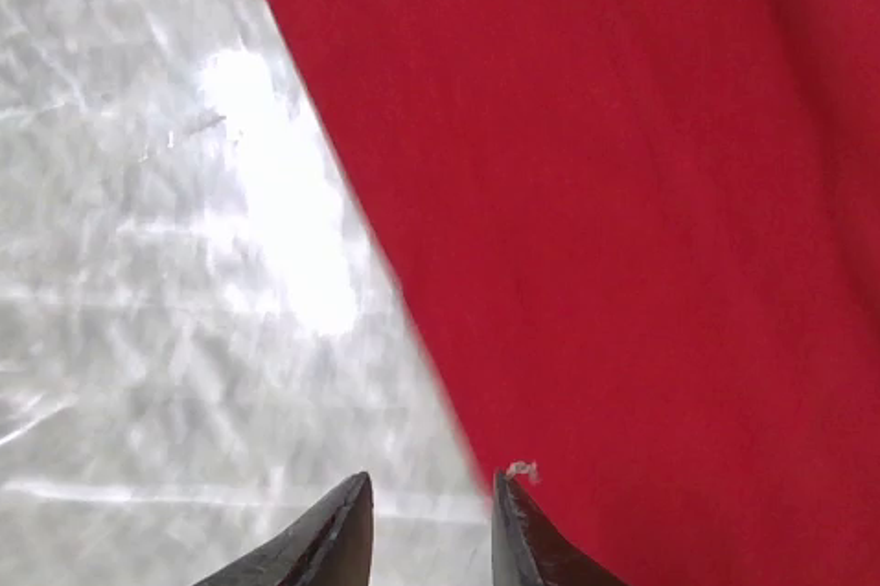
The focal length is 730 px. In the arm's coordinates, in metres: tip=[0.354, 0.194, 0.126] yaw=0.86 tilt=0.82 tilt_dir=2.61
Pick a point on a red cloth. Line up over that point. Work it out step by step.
Red cloth: at (700, 212)
Going straight down, the gripper lands at: (499, 434)
Gap right in the picture ≈ 0.067 m
Gap up in the picture ≈ 0.076 m
Picture right, in the arm's axes = (cos(yaw), sin(yaw)) = (cos(0.86), sin(0.86)) = (0.652, 0.758)
Picture up, in the arm's axes = (-sin(yaw), cos(yaw)) = (-0.758, 0.652)
Move = gap right × picture right + gap up × picture up = 0.067 × (0.652, 0.758) + 0.076 × (-0.758, 0.652) = (-0.014, 0.100) m
Target = tip + move = (0.354, 0.194) + (-0.014, 0.100) = (0.340, 0.294) m
Distance to move = √((-0.014)² + 0.100²) = 0.101 m
Lined up to begin with (within 0.02 m)? 0.101 ≥ 0.02, so no
